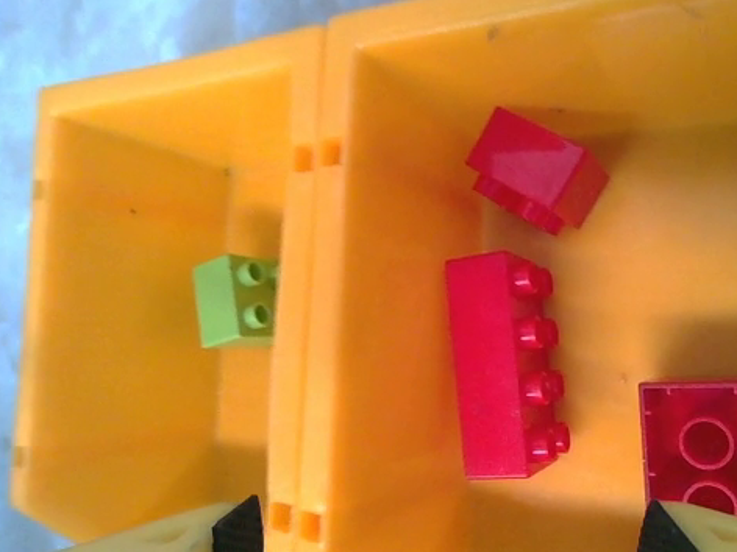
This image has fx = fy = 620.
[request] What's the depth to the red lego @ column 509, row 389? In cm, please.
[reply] roughly 17.0 cm
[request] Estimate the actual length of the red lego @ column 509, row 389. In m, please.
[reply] roughly 0.063 m
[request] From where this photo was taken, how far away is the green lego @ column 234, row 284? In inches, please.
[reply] roughly 8.6 in
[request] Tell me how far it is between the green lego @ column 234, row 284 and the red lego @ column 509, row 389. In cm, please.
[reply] roughly 11.0 cm
